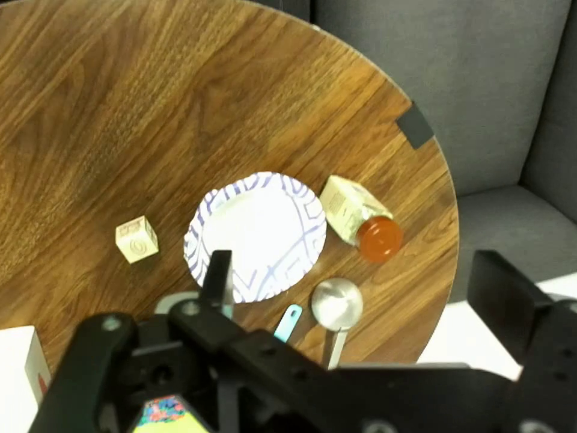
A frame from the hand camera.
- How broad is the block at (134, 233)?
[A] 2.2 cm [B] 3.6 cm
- [B]
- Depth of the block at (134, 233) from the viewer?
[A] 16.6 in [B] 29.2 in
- [A]
